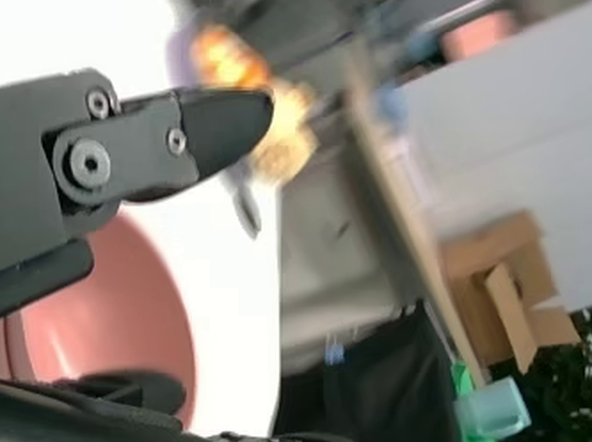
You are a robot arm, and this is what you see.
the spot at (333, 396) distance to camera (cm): 107.3
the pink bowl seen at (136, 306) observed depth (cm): 36.6
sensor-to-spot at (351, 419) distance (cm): 102.9
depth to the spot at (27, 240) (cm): 8.3
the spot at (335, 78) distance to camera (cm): 200.2
